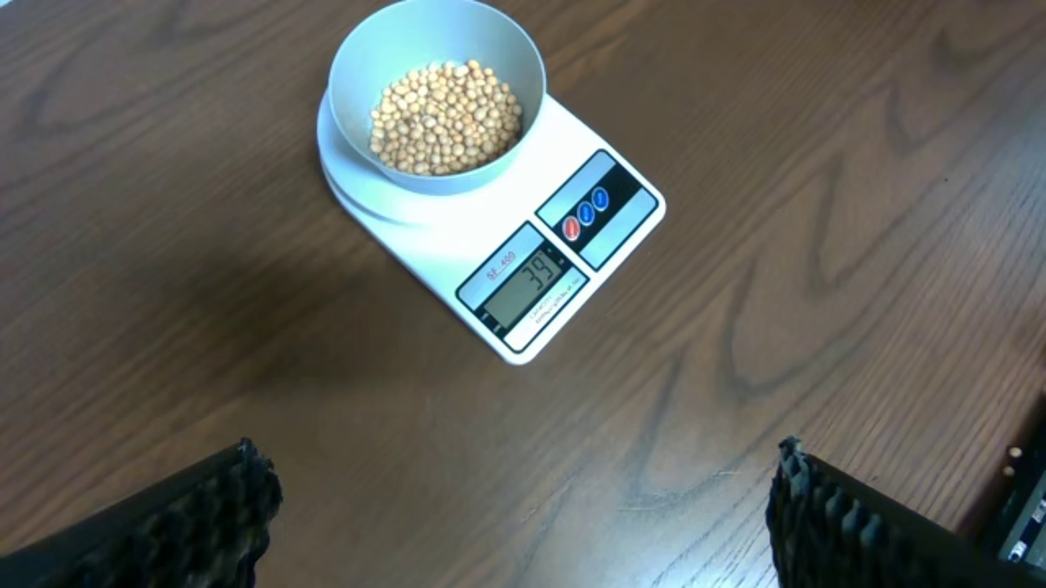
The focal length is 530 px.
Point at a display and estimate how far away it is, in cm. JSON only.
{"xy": [540, 271], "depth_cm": 33.5}
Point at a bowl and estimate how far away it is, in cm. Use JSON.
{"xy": [422, 31], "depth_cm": 32.2}
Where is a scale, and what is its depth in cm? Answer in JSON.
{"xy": [514, 247], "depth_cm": 33.6}
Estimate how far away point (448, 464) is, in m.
0.317
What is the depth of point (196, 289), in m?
0.339
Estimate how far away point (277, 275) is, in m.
0.344
